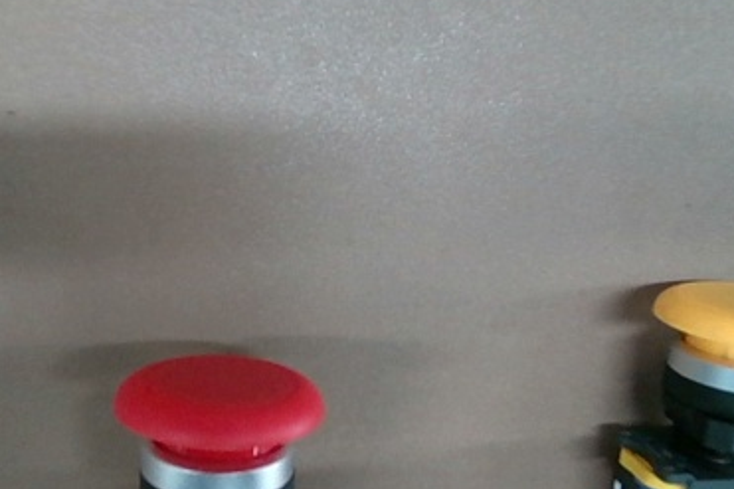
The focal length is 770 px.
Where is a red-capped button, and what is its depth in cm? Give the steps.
Position in the image: (214, 410)
Opposite edges: (117, 413), (323, 413)
Apparent size = 323 - 117 = 206 px
Physical size: about 3.8 cm
Distance from the camera = focal length * physical size / apparent size = 770 * 3.8 / 206 = 14.2 cm
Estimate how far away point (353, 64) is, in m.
0.16
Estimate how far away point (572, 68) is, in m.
0.17
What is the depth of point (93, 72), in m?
0.15
